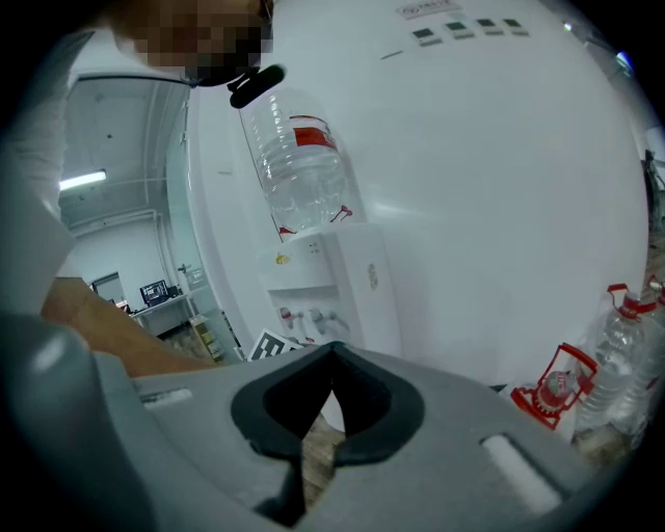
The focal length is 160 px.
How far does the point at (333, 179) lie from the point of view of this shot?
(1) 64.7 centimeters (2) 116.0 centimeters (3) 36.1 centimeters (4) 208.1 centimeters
3
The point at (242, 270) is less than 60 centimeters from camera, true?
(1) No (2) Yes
1
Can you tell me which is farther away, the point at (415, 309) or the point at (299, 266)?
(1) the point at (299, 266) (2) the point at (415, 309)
2
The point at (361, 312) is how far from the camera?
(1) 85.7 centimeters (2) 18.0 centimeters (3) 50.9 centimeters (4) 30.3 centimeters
4
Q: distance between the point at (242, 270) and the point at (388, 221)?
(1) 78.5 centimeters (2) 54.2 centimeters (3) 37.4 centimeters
1
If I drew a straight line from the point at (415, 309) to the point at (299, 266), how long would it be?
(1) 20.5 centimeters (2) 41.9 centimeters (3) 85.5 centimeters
2
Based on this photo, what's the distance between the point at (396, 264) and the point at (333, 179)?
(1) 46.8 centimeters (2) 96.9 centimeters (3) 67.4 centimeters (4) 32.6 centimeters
4
